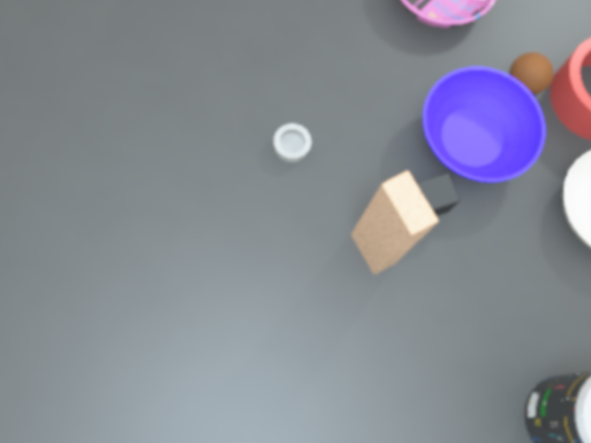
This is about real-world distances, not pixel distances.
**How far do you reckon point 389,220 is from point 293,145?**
about 6.9 inches

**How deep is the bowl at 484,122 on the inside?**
about 1.5 inches

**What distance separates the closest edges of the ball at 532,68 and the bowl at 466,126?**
about 0.5 inches

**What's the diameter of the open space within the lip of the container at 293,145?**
about 1.0 inches

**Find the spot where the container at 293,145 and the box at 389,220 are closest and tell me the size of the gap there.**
about 3.4 inches

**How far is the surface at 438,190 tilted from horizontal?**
about 0 deg

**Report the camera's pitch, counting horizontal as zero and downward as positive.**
about 74 deg

